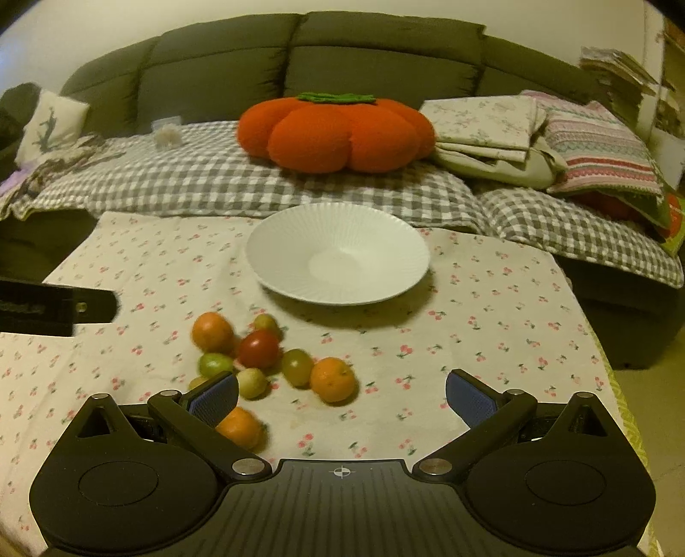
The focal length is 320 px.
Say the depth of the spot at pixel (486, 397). 3.8 in
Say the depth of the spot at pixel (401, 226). 16.2 in
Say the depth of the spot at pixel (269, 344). 10.5 in
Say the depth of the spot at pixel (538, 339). 12.3 in
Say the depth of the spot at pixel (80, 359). 10.1 in
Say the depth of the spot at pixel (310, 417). 9.6 in
